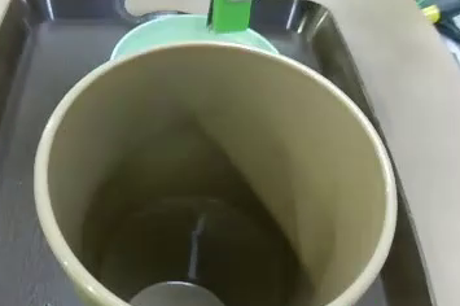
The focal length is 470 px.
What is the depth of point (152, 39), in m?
0.319
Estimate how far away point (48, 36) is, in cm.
39.1
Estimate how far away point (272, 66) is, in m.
0.121
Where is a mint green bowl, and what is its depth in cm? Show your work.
Location: (174, 27)
Opposite edges: (121, 37), (257, 33)
Span in the image = sqrt((257 - 121)^2 + (37 - 33)^2) = 136 px
Actual span: about 9.3 cm
Distance from the camera = focal length * actual span / span in the image = 470 * 9.3 / 136 = 32.1 cm
